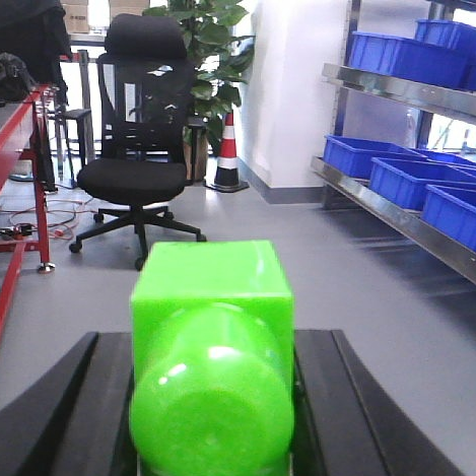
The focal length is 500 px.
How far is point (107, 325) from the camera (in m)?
2.035
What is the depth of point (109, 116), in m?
2.661
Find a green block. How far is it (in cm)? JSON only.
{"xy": [212, 304], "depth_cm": 8.9}
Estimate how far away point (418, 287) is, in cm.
243.2
